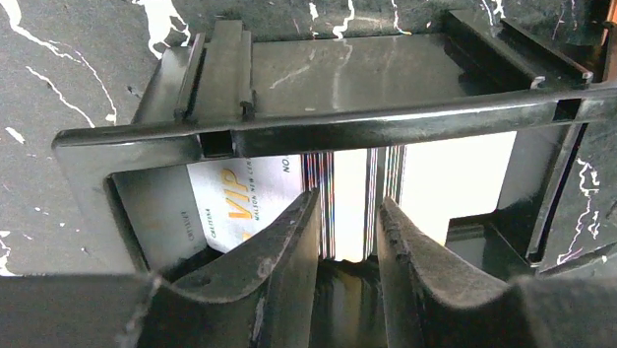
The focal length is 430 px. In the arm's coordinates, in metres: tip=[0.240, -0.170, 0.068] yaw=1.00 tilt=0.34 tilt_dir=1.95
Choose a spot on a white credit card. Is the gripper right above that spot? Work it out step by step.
White credit card: pixel (245, 187)
Spot straight below the gripper: (338, 171)
Offset right in the image ≈ -0.034 m
Offset up in the image ≈ -0.002 m
Image right, in the arm's axes = (cos(yaw), sin(yaw)) = (cos(1.00), sin(1.00)) = (0.540, 0.841)
Image up, in the arm's axes = (-sin(yaw), cos(yaw)) = (-0.841, 0.540)
Move = offset right × image right + offset up × image up = -0.034 × (0.540, 0.841) + (-0.002) × (-0.841, 0.540) = (-0.017, -0.030) m
Goal = tip + move = (0.240, -0.170) + (-0.017, -0.030) = (0.223, -0.200) m
Length of the move = √((-0.017)² + (-0.030)²) = 0.034 m
Lined up (within 0.02 m)? 0.034 ≥ 0.02, so no
